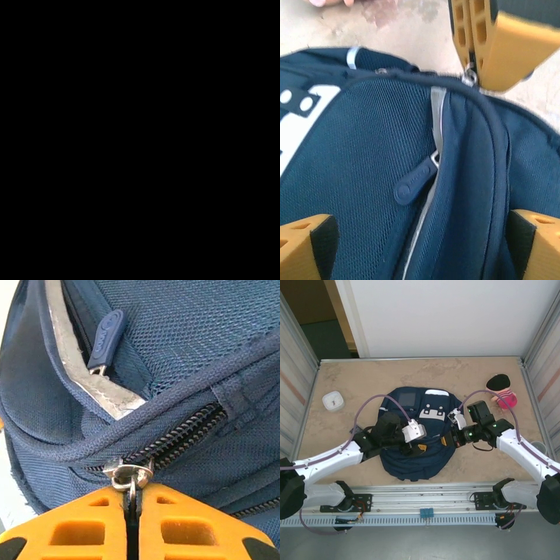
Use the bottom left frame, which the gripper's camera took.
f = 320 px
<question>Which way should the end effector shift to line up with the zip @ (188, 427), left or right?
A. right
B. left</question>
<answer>A</answer>
